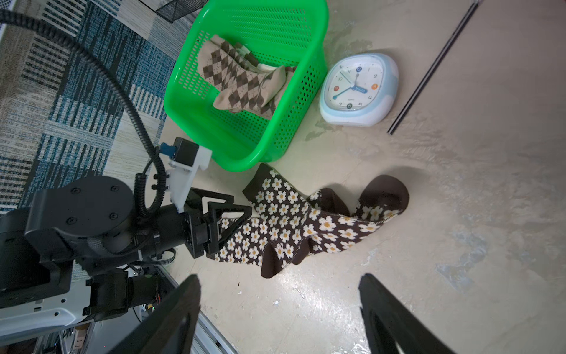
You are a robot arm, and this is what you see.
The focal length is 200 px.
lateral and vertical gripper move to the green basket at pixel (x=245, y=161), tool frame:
0.051 metres to the left, 0.022 metres down.
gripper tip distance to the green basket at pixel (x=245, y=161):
0.206 metres.
